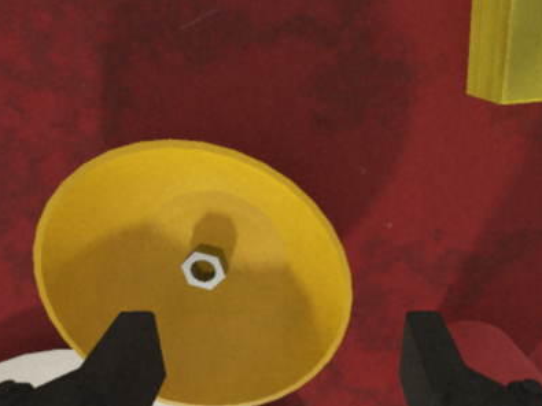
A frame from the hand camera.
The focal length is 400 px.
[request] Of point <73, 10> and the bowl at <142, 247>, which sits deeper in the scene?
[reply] The bowl at <142, 247>
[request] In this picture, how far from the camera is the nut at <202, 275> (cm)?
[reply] 21.0 centimetres
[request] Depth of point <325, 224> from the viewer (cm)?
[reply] 15.7 centimetres
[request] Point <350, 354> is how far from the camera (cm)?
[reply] 22.7 centimetres
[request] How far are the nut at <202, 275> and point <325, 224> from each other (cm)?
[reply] 8.3 centimetres
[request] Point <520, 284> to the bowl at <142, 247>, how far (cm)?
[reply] 20.1 centimetres
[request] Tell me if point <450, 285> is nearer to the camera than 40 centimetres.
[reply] Yes
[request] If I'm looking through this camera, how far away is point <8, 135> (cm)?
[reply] 20.5 centimetres
